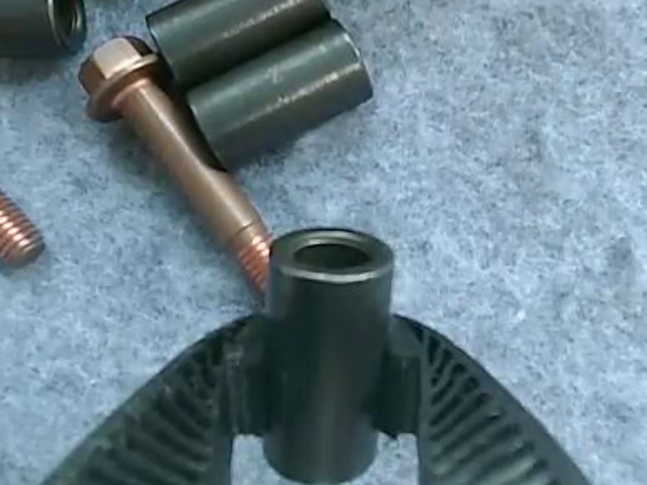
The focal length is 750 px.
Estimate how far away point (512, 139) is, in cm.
16.0
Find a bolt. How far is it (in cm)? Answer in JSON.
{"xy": [176, 141], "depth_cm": 14.8}
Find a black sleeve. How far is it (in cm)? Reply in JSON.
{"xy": [326, 290], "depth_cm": 10.7}
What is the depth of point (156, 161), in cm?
15.8
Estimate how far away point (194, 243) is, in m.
0.156
